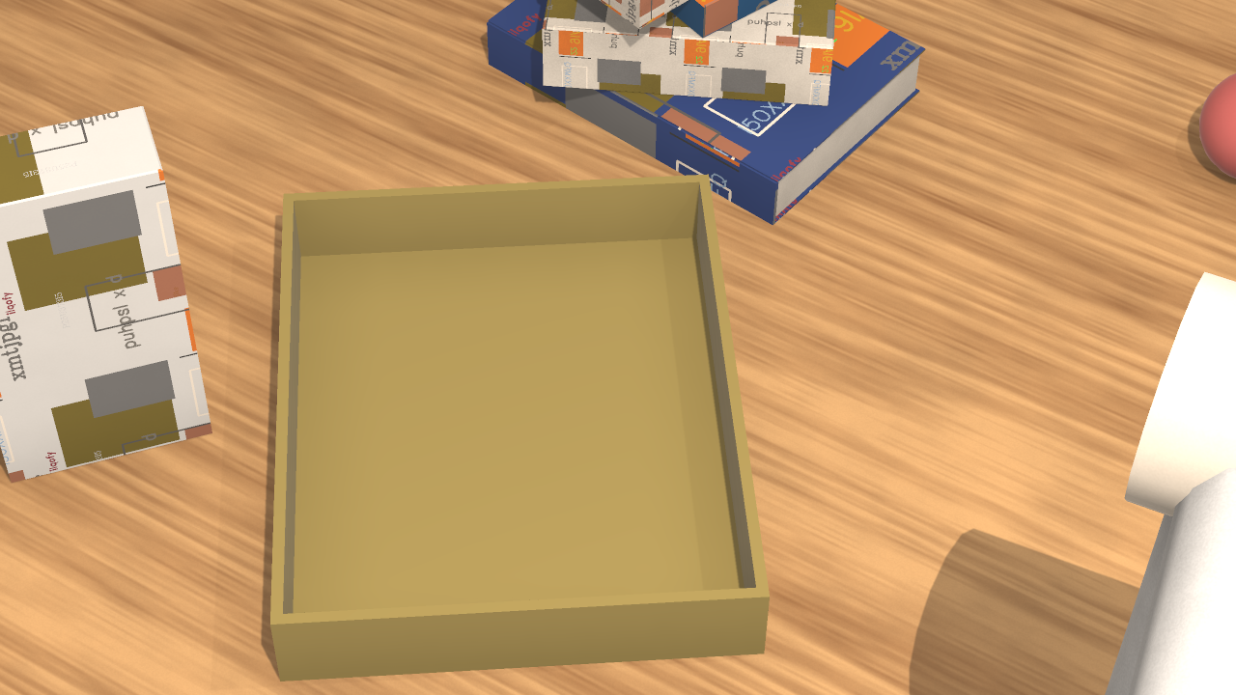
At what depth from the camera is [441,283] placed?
1.127 m

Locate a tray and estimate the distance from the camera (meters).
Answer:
[509,432], 1.064 meters

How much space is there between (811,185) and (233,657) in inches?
15.25

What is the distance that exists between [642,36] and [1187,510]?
0.578 m

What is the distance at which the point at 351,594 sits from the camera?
1003mm

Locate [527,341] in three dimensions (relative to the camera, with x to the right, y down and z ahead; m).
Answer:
(-0.043, -0.003, 1.102)

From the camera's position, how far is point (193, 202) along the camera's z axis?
1167 millimetres

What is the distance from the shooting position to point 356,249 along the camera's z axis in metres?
1.137

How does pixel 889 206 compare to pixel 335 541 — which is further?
pixel 889 206

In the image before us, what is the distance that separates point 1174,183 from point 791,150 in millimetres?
199

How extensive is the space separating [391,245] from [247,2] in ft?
0.698

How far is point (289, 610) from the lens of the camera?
3.213ft

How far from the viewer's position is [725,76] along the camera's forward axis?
3.824 feet

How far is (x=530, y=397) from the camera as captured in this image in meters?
1.079

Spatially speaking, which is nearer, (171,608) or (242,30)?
(171,608)

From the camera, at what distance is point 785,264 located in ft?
3.745

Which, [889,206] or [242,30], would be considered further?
[242,30]

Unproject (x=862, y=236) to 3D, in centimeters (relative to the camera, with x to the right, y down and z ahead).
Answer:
(12.1, -5.5, 115.5)
